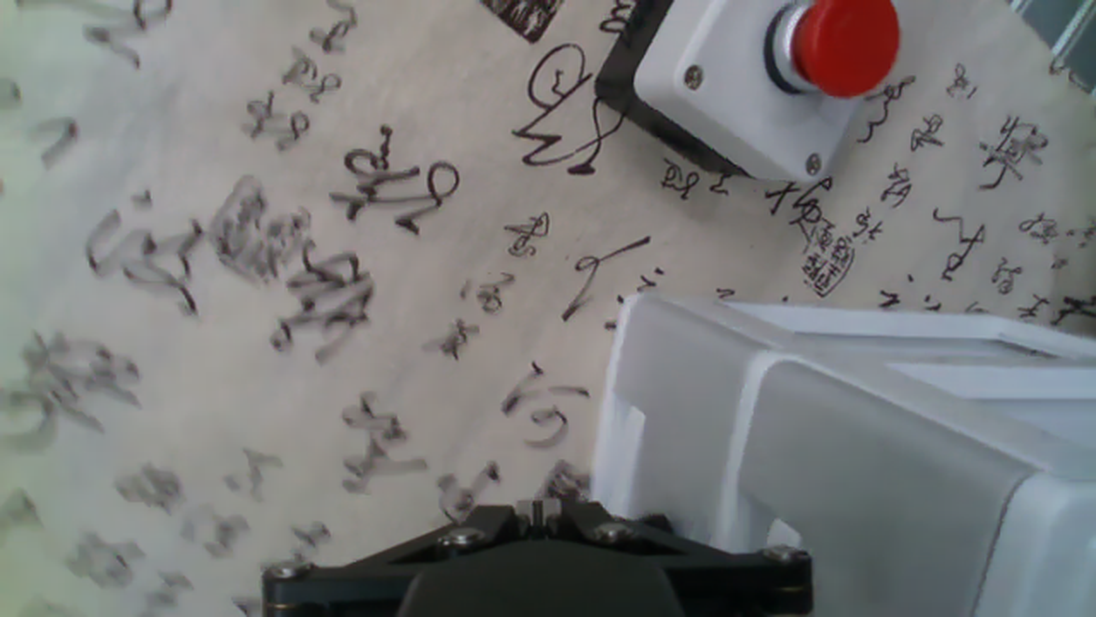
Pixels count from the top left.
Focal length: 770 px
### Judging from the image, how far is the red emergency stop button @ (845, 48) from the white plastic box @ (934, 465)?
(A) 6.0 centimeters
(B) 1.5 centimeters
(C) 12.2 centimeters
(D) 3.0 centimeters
(C) 12.2 centimeters

